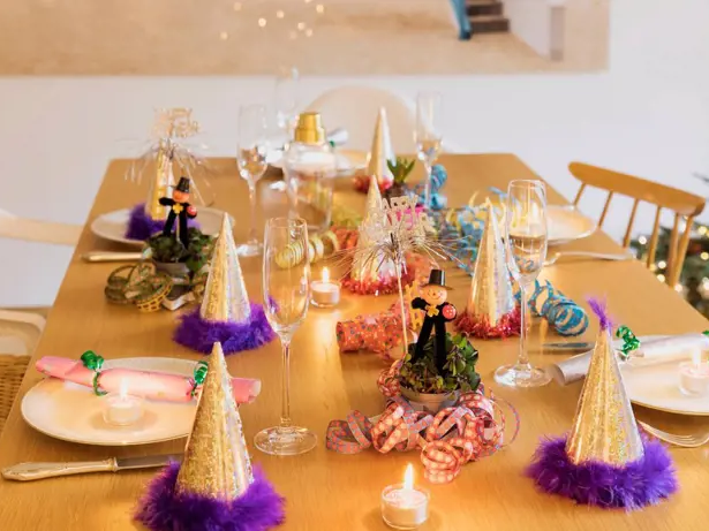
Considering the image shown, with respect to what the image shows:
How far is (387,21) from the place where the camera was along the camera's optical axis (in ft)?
13.6

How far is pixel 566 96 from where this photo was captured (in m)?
4.34

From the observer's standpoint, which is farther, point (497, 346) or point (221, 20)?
point (221, 20)

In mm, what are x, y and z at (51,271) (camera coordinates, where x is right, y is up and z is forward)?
(-1225, -23, 4300)

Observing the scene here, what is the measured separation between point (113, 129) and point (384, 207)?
3.00 metres

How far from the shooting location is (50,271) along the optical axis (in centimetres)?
430

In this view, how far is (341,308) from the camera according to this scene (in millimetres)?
1757

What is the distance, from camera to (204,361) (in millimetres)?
1472

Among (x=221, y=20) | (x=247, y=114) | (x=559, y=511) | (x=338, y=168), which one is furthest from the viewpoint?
(x=221, y=20)

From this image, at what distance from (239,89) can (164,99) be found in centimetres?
30

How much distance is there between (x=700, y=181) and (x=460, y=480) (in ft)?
12.1

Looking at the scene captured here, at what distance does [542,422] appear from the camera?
132cm

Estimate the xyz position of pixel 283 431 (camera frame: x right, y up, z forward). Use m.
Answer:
(-0.09, -0.20, 1.28)

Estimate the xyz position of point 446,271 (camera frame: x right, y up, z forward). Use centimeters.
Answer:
(17, -1, 197)

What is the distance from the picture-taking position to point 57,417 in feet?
4.26

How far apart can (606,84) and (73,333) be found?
3204mm

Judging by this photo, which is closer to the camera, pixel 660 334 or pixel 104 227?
pixel 660 334

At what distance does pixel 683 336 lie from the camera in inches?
59.1

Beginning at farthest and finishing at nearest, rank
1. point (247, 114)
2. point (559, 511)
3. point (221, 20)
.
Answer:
point (221, 20), point (247, 114), point (559, 511)

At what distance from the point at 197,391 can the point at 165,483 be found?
244mm

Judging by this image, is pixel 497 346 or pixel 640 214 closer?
pixel 497 346

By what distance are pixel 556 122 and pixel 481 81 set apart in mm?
367

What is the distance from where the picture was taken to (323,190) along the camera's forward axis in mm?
2168
